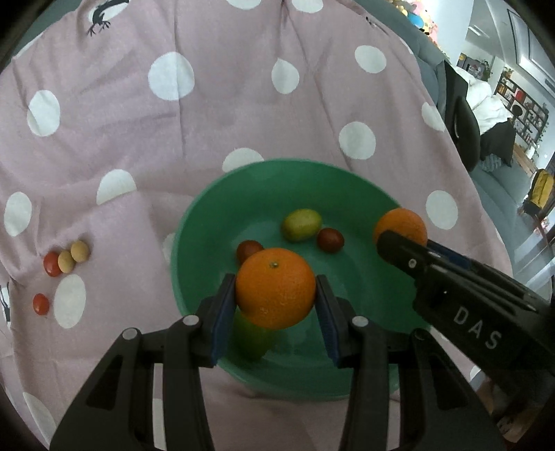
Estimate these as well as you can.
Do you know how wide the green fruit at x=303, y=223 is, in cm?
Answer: About 3.2 cm
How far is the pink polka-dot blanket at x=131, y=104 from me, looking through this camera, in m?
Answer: About 0.196 m
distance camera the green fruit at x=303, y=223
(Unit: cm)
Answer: About 22.1 cm
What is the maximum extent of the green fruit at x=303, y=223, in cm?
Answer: About 4.6 cm
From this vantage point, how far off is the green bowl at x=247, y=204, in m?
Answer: About 0.213 m
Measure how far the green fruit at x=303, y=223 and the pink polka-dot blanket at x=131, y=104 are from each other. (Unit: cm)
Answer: About 27.1 cm
